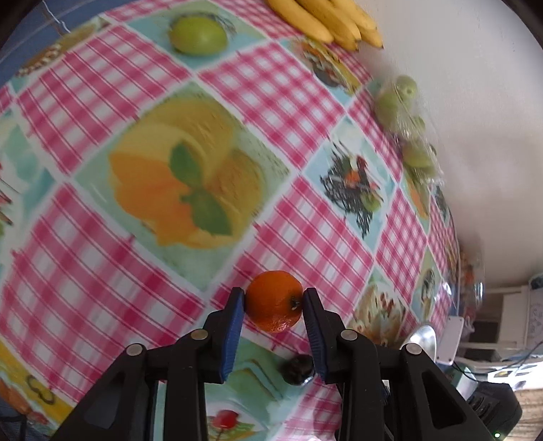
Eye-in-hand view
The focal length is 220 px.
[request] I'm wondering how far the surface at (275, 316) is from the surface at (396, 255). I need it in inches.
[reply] About 7.9 inches, straight-line.
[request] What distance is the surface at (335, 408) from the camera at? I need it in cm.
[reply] Estimated at 15.9 centimetres.
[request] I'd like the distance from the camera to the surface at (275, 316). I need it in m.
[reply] I'd estimate 0.109 metres.
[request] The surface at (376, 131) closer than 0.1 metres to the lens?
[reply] No.
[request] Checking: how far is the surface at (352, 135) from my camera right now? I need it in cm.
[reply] Somewhere near 22.5 centimetres.
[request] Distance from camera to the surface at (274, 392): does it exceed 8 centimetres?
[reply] Yes.
